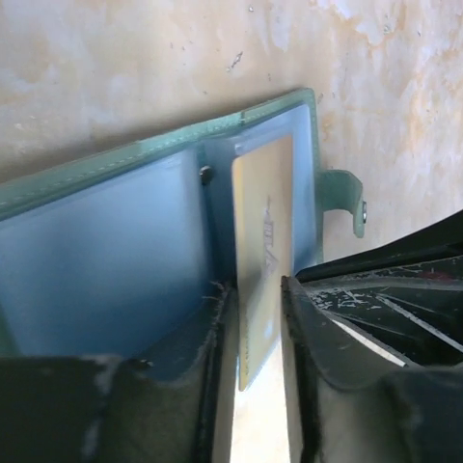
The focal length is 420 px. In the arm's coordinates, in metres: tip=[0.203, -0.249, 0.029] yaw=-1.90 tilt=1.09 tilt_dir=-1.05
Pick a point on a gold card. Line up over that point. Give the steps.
Gold card: at (262, 168)
Going straight down, the gripper lands at: (259, 285)
Error right in the picture ≈ -0.004 m
Error up in the picture ≈ 0.042 m
Picture right, in the arm's axes = (cos(yaw), sin(yaw)) = (cos(-1.90), sin(-1.90)) = (-0.323, -0.946)
Picture up, in the arm's axes = (-sin(yaw), cos(yaw)) = (0.946, -0.323)
Move = error right × picture right + error up × picture up = -0.004 × (-0.323, -0.946) + 0.042 × (0.946, -0.323) = (0.041, -0.010) m
Goal = tip + move = (0.203, -0.249) + (0.041, -0.010) = (0.244, -0.259) m
Length of the move = √(0.041² + (-0.010)²) = 0.042 m
Already lined up (within 0.02 m)? 0.042 ≥ 0.02, so no
